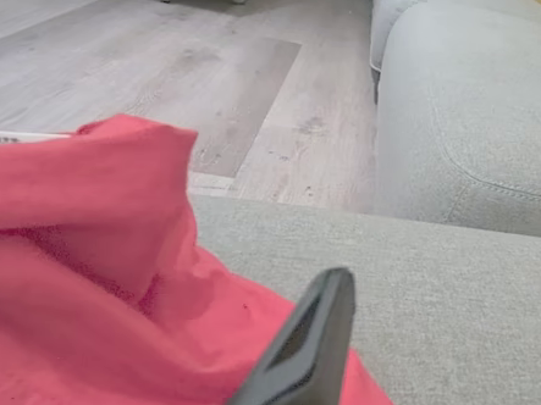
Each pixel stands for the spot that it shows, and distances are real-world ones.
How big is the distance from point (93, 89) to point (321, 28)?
1203 mm

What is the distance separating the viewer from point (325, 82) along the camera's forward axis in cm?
189.0

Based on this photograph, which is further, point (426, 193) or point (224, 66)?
point (224, 66)

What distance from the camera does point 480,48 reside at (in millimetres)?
957

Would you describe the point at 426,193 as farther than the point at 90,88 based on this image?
No

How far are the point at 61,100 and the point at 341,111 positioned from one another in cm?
64.0

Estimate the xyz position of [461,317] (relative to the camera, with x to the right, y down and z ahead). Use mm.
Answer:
(86, 54, 265)

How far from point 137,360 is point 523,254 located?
0.785 feet

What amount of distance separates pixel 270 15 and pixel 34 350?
259.5cm

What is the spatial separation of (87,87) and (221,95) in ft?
0.983

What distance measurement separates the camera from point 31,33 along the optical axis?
192.6 centimetres

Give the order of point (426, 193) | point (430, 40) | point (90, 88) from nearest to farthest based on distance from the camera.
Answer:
point (426, 193), point (430, 40), point (90, 88)

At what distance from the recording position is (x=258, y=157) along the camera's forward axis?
1.334 m

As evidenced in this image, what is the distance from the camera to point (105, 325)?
17.4 cm

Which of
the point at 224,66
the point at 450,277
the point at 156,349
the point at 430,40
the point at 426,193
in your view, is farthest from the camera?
the point at 224,66

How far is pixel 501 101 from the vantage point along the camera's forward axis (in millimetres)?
701

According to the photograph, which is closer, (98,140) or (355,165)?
(98,140)

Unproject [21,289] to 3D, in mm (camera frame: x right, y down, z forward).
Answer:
(-59, 22, 171)

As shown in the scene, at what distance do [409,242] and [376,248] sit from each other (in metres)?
0.025

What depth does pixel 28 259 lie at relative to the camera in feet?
0.565

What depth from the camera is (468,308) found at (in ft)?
0.897

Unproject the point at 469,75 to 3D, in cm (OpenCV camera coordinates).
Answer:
(27.1, -18.2, 80.8)

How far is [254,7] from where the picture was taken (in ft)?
8.889
